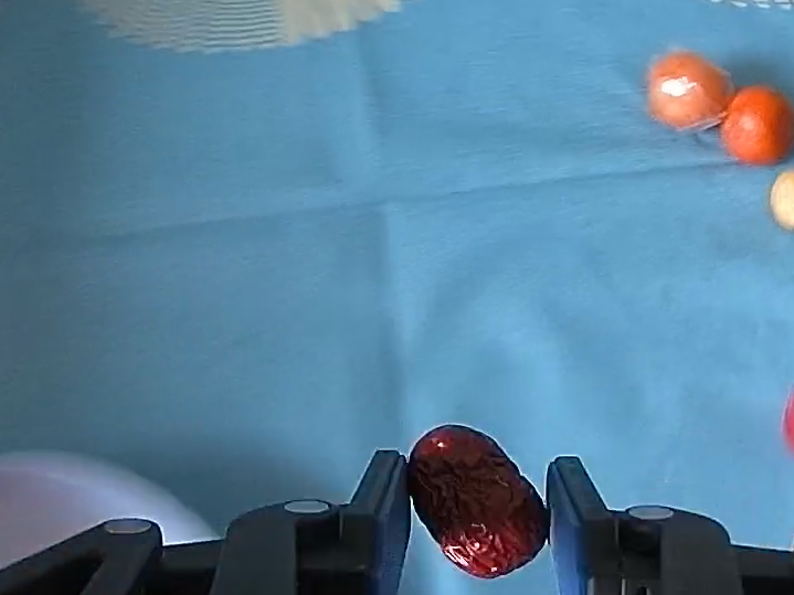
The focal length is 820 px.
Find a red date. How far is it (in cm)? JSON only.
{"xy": [476, 516], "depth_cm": 13.3}
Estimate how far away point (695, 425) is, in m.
0.316
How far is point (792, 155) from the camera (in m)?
0.394
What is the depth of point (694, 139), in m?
0.397
